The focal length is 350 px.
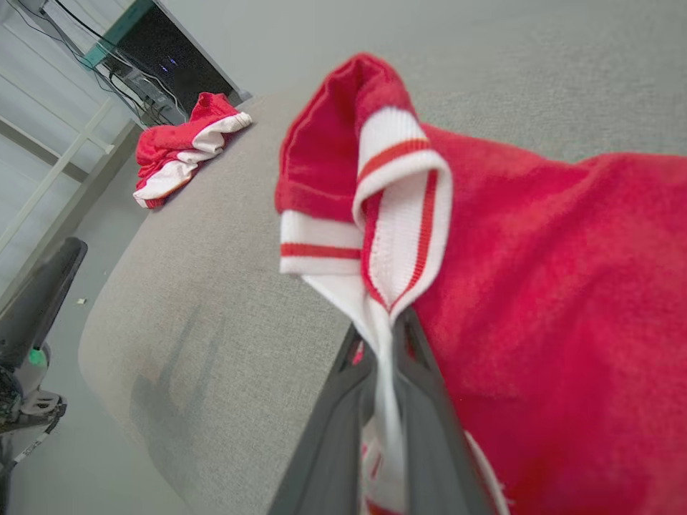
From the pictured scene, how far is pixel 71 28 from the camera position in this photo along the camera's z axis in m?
1.404

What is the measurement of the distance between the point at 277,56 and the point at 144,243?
0.601m

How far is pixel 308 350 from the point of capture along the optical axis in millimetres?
225

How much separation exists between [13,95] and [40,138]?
0.766 feet

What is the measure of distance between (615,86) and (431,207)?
0.672 feet

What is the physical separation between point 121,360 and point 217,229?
0.164m

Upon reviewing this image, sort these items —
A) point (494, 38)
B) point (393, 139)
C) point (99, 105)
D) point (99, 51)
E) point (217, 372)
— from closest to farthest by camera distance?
point (393, 139), point (217, 372), point (494, 38), point (99, 51), point (99, 105)

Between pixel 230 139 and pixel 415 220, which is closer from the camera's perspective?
pixel 415 220

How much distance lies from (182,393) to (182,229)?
215 mm

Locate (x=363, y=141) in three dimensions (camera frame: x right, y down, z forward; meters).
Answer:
(0.005, -0.030, 0.093)

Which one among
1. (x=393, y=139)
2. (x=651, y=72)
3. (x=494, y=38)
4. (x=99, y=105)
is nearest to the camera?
(x=393, y=139)

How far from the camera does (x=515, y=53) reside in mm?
276

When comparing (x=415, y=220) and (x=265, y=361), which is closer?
(x=415, y=220)

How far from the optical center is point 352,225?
10.0 cm

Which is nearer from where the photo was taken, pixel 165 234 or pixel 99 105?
pixel 165 234

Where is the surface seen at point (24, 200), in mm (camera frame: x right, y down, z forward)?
(-1870, -331, 2242)

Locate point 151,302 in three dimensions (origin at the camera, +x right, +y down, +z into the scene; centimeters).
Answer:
(-20.1, 4.8, 39.0)

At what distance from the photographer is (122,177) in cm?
234.3

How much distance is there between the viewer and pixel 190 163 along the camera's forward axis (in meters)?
0.517

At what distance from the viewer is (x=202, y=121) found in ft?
1.602

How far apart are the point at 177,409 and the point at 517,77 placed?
0.360m

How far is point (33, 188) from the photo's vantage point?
224.6 centimetres

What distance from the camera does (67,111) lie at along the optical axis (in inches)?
85.27
